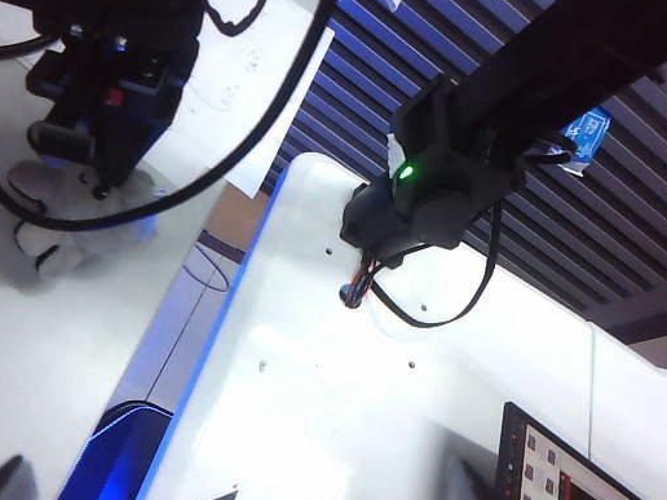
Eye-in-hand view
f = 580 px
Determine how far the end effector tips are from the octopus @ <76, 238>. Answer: I estimate 25.1 cm.
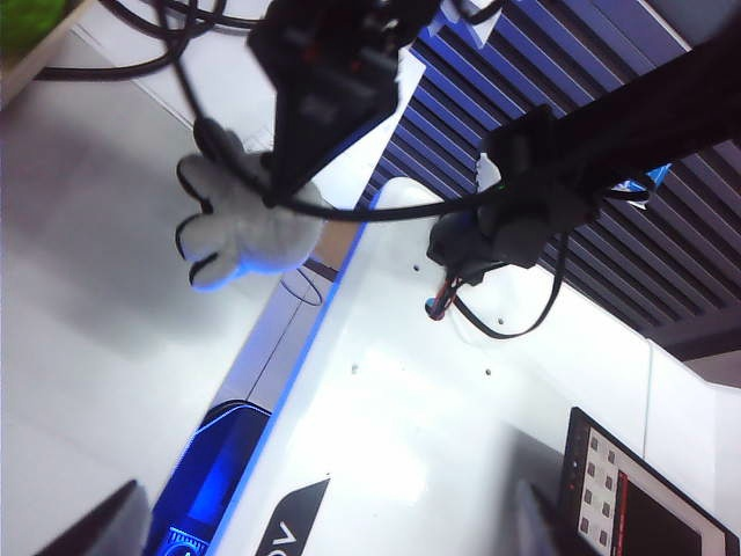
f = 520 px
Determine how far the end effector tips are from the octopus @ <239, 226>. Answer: I estimate 18.6 cm.
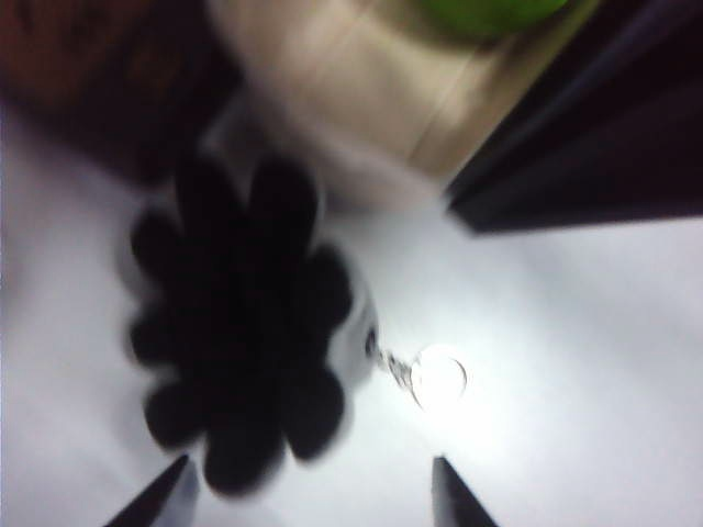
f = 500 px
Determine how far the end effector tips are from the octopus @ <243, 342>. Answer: I estimate 4.9 cm.
